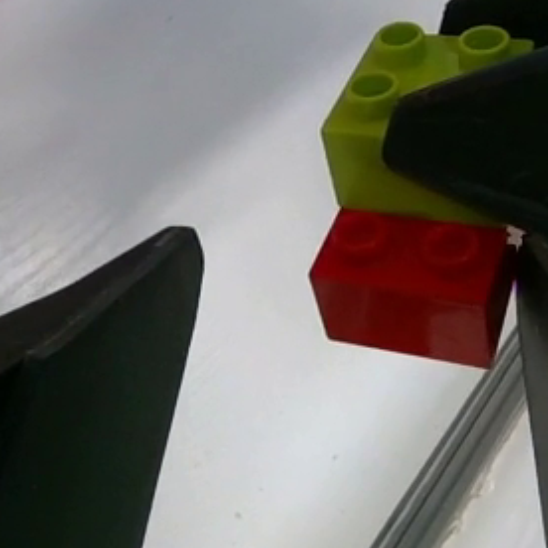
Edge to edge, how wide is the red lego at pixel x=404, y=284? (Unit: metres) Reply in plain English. The true width of the red lego at pixel x=404, y=284 is 0.024 m.
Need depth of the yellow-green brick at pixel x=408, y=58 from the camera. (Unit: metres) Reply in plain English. The depth of the yellow-green brick at pixel x=408, y=58 is 0.140 m.
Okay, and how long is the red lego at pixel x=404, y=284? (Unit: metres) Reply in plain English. The maximum extent of the red lego at pixel x=404, y=284 is roughly 0.034 m.
